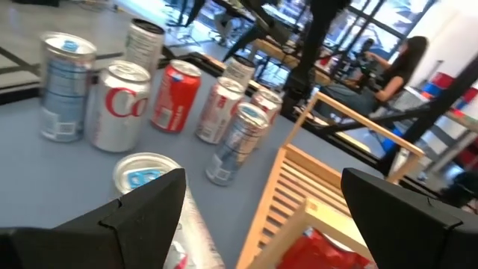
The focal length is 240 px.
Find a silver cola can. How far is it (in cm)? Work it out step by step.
Pixel: (226, 94)
Opposite edges: (202, 140), (233, 81)
Apparent span = sqrt((233 - 202)^2 + (140 - 81)^2) = 67 px
True span: about 12.7 cm
Distance from the camera = focal length * true span / apparent span = 240 * 12.7 / 67 = 45.5 cm
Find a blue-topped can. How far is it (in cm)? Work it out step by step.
Pixel: (143, 167)
Opposite edges: (113, 181), (165, 156)
Apparent span = sqrt((165 - 113)^2 + (181 - 156)^2) = 58 px
True span: about 4.5 cm
Distance from the camera = focal length * true span / apparent span = 240 * 4.5 / 58 = 18.6 cm
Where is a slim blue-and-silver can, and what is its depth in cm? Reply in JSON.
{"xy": [249, 123], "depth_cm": 34.1}
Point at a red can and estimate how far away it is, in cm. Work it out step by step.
Pixel: (181, 77)
Opposite edges: (166, 131), (187, 62)
Apparent span = sqrt((187 - 166)^2 + (131 - 62)^2) = 72 px
True span: about 12.6 cm
Distance from the camera = focal length * true span / apparent span = 240 * 12.6 / 72 = 42.0 cm
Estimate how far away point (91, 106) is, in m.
0.420
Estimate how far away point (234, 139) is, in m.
0.354
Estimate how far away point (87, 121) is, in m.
0.386
